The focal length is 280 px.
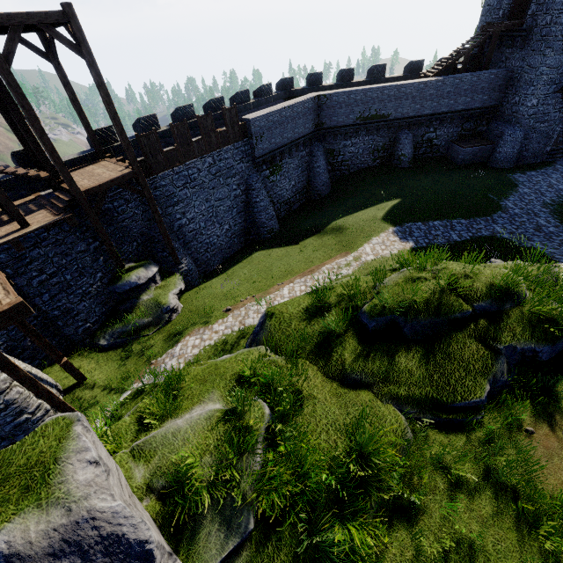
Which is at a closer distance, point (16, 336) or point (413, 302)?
point (413, 302)

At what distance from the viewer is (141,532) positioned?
348cm

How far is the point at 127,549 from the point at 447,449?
5.75 m

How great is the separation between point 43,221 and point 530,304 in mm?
17737

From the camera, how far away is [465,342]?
260 inches

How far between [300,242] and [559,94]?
77.4 feet

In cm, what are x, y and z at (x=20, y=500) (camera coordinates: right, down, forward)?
(-279, 235, 301)

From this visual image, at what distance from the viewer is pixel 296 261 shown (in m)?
19.5

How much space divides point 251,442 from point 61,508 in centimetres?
262

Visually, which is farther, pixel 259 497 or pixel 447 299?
pixel 447 299

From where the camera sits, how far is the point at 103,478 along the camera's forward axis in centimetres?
344

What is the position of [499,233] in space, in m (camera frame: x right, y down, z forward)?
(13.41, -2.95, 17.34)

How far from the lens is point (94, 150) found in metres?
16.5

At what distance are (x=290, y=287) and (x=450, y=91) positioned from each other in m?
23.3

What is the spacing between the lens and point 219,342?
43.7 ft

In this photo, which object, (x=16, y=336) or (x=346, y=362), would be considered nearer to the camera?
(x=346, y=362)

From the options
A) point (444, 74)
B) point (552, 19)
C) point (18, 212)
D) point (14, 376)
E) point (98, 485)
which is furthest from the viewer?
point (444, 74)

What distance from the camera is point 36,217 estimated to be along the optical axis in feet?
41.5

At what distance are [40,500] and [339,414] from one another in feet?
15.9

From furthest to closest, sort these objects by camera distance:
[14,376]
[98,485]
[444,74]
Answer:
[444,74]
[14,376]
[98,485]

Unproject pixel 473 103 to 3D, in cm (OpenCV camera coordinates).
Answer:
(1706, -1581, 2498)

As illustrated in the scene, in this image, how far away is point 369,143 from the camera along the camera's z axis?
88.1ft

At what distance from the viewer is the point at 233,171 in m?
20.3
